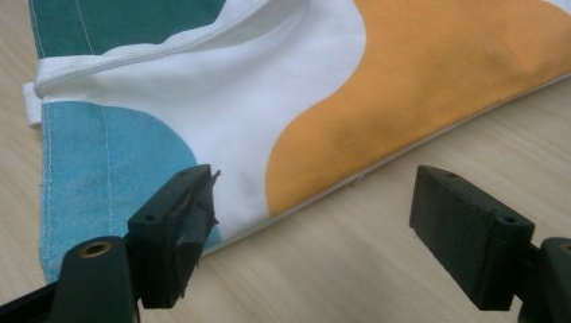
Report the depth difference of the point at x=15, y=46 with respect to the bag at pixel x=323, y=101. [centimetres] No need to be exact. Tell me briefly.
by 5 cm
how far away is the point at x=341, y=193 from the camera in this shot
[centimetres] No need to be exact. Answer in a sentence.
It's roughly 15 cm from the lens.
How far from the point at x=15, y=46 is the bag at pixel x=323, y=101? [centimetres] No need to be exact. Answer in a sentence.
It comes to 23 cm.
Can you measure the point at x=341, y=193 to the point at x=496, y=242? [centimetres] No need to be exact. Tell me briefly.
~9 cm
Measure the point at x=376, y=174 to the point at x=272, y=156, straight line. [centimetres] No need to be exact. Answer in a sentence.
It's about 6 cm.
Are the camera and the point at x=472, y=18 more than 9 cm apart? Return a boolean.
true
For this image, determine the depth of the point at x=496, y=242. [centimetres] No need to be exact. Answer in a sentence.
It's about 6 cm away.
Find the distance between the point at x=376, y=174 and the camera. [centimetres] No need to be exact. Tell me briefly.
Approximately 15 cm.
